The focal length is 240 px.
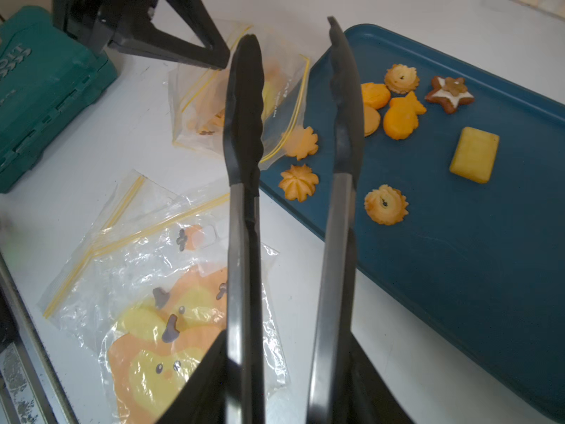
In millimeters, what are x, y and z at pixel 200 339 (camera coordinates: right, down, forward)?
(-79, 115, 231)

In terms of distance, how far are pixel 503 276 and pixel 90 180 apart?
48.8 cm

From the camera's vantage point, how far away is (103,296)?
268 millimetres

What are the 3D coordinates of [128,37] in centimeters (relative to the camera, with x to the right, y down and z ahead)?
(-10.2, -10.7, 15.4)

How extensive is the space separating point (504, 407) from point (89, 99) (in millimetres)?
589

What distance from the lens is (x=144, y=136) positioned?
13.06 inches

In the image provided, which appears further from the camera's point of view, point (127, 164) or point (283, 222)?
point (127, 164)

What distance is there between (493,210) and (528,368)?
129 millimetres

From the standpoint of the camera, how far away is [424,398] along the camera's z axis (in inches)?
8.10

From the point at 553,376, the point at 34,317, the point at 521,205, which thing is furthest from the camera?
the point at 34,317

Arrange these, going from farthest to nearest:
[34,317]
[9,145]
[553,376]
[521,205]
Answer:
[9,145] > [34,317] > [521,205] > [553,376]

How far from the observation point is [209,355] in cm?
7.9

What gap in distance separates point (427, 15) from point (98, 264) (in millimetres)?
537

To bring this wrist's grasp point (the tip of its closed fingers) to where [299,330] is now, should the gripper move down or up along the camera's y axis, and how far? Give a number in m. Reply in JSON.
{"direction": "down", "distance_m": 0.059}

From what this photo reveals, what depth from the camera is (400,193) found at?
25.5 centimetres

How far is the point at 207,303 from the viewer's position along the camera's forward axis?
24.7cm

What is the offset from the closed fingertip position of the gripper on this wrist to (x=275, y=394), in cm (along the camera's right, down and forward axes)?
(-0.6, 10.7, 12.4)

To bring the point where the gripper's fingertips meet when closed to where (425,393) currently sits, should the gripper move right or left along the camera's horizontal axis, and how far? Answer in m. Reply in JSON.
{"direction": "right", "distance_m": 0.123}

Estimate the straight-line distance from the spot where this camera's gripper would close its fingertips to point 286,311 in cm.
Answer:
15.0

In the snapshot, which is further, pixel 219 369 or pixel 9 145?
pixel 9 145

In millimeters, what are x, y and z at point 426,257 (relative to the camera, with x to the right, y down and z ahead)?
(141, 42, 235)

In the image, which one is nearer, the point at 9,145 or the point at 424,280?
the point at 424,280

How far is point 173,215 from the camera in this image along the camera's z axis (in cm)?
28.7

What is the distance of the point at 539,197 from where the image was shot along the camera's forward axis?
9.47 inches

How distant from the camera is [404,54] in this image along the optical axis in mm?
313

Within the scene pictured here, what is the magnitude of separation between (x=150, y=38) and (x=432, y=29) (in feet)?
1.200

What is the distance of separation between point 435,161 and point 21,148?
531 mm
